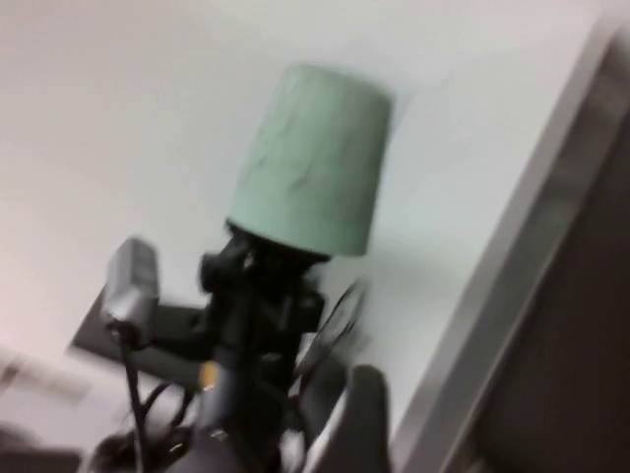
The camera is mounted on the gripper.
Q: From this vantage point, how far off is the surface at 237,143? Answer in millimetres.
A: Estimated at 1034 mm.
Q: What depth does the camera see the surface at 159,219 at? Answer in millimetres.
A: Maybe 1036 mm.
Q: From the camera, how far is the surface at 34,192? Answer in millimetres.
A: Roughly 990 mm from the viewpoint.
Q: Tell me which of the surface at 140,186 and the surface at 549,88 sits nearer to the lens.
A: The surface at 549,88 is nearer.
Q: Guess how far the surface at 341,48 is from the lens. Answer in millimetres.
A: Maybe 1030 mm.
